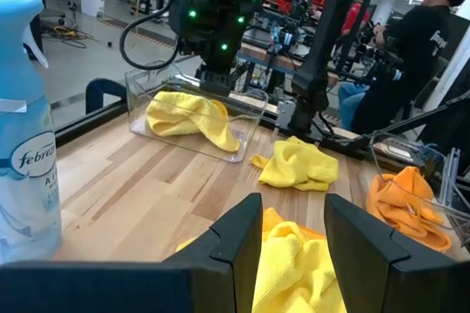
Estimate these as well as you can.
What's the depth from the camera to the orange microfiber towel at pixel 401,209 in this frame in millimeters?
495mm
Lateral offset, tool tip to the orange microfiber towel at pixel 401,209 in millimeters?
Right by 219mm
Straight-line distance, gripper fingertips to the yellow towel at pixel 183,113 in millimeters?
442mm
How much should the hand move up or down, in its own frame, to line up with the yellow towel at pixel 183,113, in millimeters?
Down by 40mm
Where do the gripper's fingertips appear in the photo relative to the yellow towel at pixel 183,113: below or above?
Below
